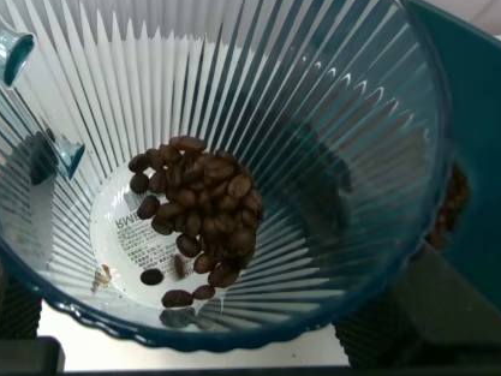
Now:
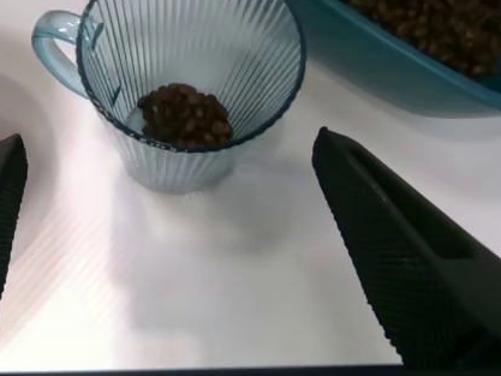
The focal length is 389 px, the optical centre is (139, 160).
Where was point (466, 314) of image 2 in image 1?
on the gripper
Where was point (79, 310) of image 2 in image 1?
out of view
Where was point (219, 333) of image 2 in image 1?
out of view
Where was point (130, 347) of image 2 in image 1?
out of view
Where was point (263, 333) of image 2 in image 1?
out of view
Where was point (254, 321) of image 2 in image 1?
out of view
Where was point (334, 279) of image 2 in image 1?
out of view
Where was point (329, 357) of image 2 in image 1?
out of view
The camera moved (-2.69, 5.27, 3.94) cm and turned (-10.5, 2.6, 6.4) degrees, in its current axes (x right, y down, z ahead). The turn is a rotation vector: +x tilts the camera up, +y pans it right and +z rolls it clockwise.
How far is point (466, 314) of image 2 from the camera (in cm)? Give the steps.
Match in image 1: it moves with the camera, so can't triangulate
Depth ≈ 6.5 cm
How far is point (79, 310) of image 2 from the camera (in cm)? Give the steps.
Match in image 1: out of view, so can't triangulate
Depth ≈ 21.7 cm
